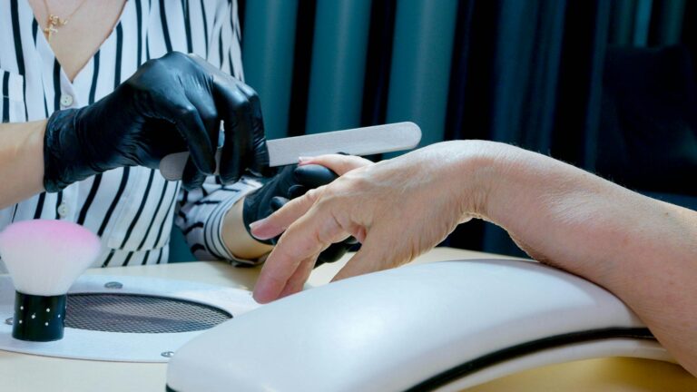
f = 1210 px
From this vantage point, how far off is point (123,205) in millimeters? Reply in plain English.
Estimated at 1116 mm.

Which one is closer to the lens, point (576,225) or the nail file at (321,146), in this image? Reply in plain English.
Point (576,225), by the look of it.

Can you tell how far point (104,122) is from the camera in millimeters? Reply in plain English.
Roughly 870 mm.

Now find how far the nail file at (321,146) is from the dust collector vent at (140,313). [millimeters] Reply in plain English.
166 mm or so.

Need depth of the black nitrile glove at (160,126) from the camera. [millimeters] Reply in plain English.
Somewhere near 882 mm.

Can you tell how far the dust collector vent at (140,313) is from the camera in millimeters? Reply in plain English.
It's roughly 753 mm from the lens.

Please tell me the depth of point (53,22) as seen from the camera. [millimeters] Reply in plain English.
1080 mm from the camera.

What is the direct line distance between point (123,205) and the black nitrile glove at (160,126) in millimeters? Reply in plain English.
Looks like 251 mm.

